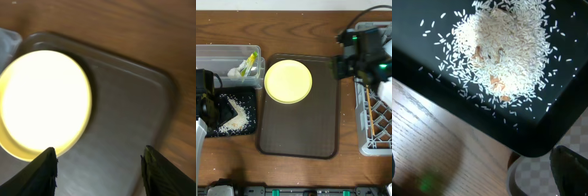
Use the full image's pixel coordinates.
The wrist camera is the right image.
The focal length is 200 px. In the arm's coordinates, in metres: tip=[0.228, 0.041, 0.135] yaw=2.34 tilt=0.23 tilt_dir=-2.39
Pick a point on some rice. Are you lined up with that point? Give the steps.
Rice: at (502, 51)
Where the gripper would land: (469, 89)
Gap right in the image ≈ 0.037 m
Gap up in the image ≈ 0.047 m
Image right, in the arm's axes = (cos(yaw), sin(yaw)) = (cos(2.34), sin(2.34)) = (-0.696, 0.718)
Image up, in the arm's axes = (-sin(yaw), cos(yaw)) = (-0.718, -0.696)
Move = gap right × image right + gap up × image up = 0.037 × (-0.696, 0.718) + 0.047 × (-0.718, -0.696) = (-0.059, -0.006) m
New position = tip + move = (0.228, 0.041) + (-0.059, -0.006) = (0.169, 0.035) m
Distance to move = √((-0.059)² + (-0.006)²) = 0.059 m
Lined up (within 0.02 m)? 0.059 ≥ 0.02, so no
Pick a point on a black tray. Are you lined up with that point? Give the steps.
Black tray: at (397, 21)
Where the gripper would land: (469, 89)
Gap right in the image ≈ -0.082 m
Gap up in the image ≈ 0.078 m
Image right, in the arm's axes = (cos(yaw), sin(yaw)) = (cos(2.34), sin(2.34)) = (-0.696, 0.718)
Image up, in the arm's axes = (-sin(yaw), cos(yaw)) = (-0.718, -0.696)
Move = gap right × image right + gap up × image up = -0.082 × (-0.696, 0.718) + 0.078 × (-0.718, -0.696) = (0.001, -0.113) m
New position = tip + move = (0.228, 0.041) + (0.001, -0.113) = (0.229, -0.072) m
Distance to move = √(0.001² + (-0.113)²) = 0.113 m
Lined up (within 0.02 m)? 0.113 ≥ 0.02, so no
